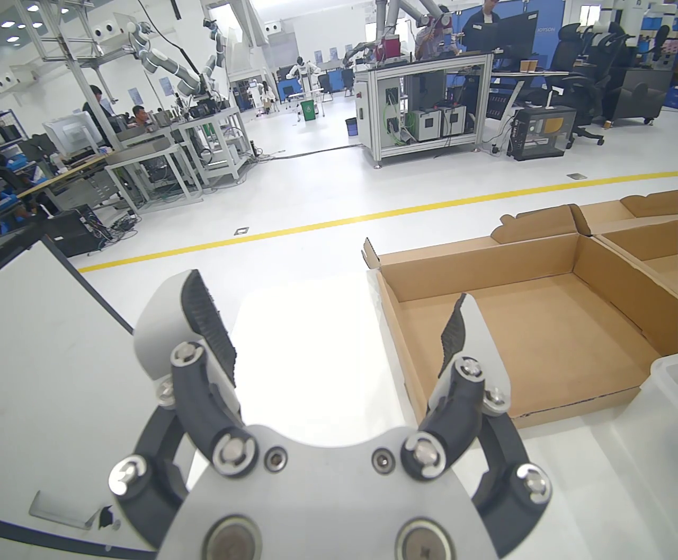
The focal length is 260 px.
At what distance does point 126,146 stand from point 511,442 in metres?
4.485

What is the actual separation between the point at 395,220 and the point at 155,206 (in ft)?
10.253

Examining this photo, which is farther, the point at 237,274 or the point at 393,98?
the point at 393,98

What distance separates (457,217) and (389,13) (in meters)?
2.282

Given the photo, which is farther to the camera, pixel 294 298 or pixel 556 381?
pixel 294 298

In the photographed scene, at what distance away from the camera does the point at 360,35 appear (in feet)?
15.041

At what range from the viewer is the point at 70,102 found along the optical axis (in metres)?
3.239

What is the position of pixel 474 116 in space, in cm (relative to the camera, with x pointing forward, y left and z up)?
(267.5, -158.6, 183.5)

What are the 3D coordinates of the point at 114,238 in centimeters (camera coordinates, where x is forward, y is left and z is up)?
(273.8, 242.6, 50.3)

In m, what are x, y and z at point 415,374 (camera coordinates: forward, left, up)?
(0.240, -0.081, -0.086)

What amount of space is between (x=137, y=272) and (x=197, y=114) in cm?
221.9

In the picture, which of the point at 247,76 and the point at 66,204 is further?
the point at 247,76

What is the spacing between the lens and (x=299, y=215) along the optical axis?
2.306 metres

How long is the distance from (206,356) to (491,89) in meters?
3.773

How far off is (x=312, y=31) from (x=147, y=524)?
691.7 centimetres

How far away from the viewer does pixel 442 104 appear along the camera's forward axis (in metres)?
2.764

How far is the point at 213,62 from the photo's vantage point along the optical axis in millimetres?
3427

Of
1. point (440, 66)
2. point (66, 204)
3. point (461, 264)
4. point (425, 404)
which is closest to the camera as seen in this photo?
point (425, 404)

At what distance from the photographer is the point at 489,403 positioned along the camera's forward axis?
0.076 meters

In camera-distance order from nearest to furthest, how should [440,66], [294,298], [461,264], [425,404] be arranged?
[425,404] < [461,264] < [294,298] < [440,66]

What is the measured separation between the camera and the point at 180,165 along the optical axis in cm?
314.6

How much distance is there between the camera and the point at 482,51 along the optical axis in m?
2.459

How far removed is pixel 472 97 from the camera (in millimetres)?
2640
